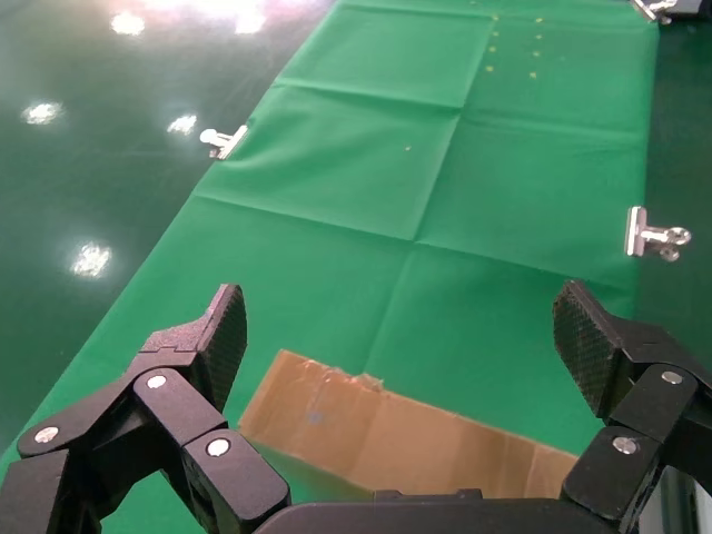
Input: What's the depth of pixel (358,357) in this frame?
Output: 0.521 m.
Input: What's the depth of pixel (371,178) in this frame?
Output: 0.656 m.
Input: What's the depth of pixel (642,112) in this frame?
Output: 0.673 m.
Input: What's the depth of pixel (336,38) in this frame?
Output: 0.840 m.
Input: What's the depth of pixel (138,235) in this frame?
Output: 0.632 m.
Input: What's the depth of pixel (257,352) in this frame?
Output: 0.531 m.
